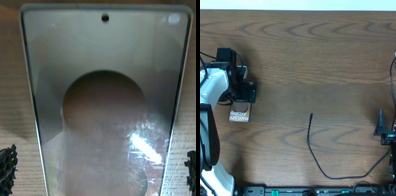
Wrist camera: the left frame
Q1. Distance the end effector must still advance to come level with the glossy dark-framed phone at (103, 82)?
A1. 21mm.

